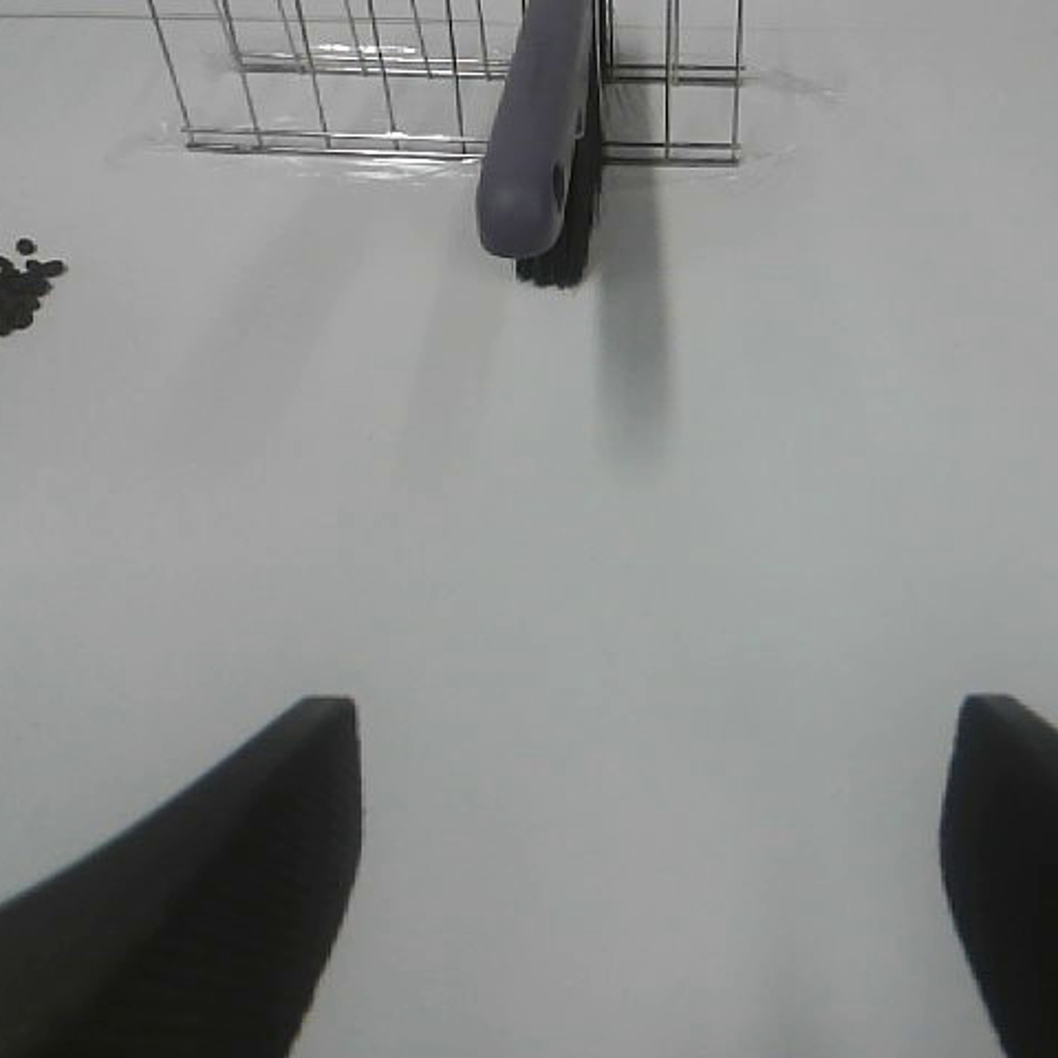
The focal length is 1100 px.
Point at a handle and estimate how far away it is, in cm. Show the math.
Pixel: (538, 120)
Endpoints: (496, 118), (579, 135)
Span in the image = √((579 − 496)² + (135 − 118)²) = 85 px
Physical span ≈ 3.2 cm
Depth = focal length × physical span ÷ span in the image = 1100 × 3.2 ÷ 85 = 41.4 cm
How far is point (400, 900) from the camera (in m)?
0.344
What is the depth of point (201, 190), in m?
0.579
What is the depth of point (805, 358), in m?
0.502
